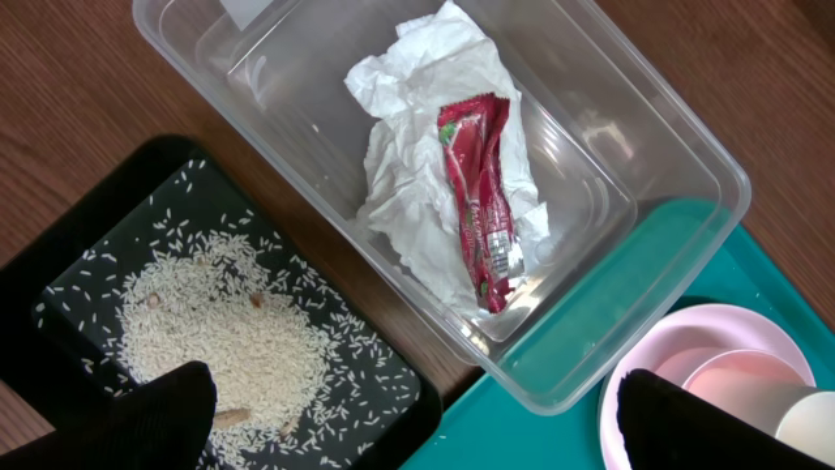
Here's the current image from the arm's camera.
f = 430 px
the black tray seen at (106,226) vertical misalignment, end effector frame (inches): down by 2.1
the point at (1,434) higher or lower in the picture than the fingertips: lower
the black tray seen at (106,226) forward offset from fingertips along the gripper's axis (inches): 7.8
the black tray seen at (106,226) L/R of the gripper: left
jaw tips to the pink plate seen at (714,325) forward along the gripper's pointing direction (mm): 207
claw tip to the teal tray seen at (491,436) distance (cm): 27.2
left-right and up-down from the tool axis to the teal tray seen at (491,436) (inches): right by 2.2; down by 8.4
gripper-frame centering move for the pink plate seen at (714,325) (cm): right by 24.2; down by 14.4
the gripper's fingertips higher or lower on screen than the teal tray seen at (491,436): higher
